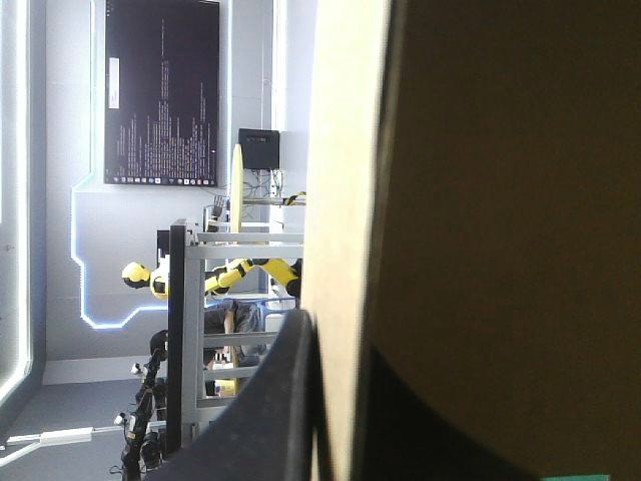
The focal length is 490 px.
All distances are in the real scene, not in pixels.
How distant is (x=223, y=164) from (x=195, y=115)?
456mm

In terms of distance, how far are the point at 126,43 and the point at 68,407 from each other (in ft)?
9.49

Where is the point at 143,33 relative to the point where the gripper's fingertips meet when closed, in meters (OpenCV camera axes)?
(-1.357, -1.464, 3.800)

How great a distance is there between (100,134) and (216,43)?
118.8cm

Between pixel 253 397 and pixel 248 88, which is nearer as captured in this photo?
pixel 253 397

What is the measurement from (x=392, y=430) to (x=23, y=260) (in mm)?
4394

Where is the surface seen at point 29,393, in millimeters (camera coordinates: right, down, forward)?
(-2297, 1423, 4010)

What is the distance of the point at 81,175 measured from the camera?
4034 mm

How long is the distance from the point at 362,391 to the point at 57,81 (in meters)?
4.46

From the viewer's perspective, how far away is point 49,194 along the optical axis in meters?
4.01

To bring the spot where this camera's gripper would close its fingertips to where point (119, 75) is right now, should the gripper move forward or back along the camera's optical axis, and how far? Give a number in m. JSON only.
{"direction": "forward", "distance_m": 3.810}

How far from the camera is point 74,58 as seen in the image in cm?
390.7

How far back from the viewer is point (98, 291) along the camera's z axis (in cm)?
417.3

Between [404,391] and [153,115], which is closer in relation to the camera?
[404,391]

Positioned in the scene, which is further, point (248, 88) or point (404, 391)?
point (248, 88)

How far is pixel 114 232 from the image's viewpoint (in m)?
4.13

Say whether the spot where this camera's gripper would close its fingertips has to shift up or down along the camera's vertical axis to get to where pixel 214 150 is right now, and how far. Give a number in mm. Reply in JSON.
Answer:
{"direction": "up", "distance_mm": 578}

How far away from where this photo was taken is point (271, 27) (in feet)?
13.54

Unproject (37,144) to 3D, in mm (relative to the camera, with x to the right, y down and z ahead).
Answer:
(-2157, -551, 3871)

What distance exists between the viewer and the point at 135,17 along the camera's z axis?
12.773ft

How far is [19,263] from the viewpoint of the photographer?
3809 mm

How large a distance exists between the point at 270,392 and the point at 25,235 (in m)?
4.35

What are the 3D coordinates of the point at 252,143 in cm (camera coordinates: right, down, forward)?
(-50.3, -57.1, 391.4)

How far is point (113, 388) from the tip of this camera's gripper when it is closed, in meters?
4.60

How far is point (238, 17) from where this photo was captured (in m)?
4.06
